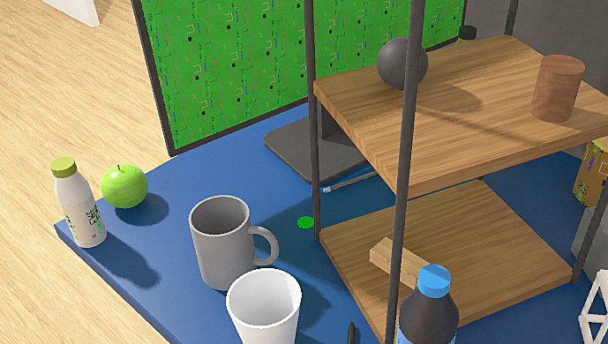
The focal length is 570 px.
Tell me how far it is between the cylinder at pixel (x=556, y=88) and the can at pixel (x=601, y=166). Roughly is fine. The distance is about 31 cm.
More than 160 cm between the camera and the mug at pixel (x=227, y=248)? nope
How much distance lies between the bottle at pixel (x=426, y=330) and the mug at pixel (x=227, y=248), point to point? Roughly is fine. I get 28 cm.
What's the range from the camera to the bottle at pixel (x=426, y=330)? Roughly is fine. It's about 54 cm away.
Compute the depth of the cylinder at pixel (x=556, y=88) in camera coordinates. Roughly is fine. Roughly 55 cm.
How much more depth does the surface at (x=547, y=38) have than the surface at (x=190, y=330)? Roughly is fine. By about 38 cm.
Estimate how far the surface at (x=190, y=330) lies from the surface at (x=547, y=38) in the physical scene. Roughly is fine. Looks like 85 cm.
